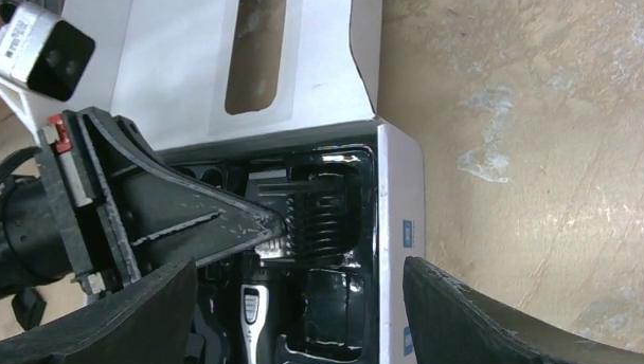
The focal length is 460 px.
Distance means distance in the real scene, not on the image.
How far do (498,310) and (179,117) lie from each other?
0.292 meters

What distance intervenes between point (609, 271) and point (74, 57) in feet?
1.022

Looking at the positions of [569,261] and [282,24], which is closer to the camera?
[569,261]

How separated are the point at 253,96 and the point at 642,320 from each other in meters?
0.255

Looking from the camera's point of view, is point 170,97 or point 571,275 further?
point 170,97

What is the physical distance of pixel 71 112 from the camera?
232mm

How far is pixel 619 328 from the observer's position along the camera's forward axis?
0.769ft

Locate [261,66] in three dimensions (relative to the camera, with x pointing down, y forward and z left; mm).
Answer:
(-81, 321, 43)

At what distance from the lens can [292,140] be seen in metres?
0.291

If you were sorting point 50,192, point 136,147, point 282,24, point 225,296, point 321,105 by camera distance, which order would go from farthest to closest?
point 282,24 → point 225,296 → point 321,105 → point 136,147 → point 50,192

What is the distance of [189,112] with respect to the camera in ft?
1.107

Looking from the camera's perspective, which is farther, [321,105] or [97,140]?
[321,105]

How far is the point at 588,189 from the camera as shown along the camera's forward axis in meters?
0.249

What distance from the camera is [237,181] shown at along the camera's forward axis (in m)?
0.319

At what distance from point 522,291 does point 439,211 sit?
0.216 feet

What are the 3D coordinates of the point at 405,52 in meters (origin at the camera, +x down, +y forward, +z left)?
(-0.088, 0.317, -0.056)

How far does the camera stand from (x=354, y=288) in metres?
0.262

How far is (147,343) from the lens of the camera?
99mm

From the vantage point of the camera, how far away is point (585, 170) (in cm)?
25.1

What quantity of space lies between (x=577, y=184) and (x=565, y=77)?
0.199 ft

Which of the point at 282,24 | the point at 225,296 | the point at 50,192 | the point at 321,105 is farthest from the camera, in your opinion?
the point at 282,24

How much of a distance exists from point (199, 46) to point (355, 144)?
0.164m

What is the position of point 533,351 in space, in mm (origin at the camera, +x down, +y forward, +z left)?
(27, 73, -33)
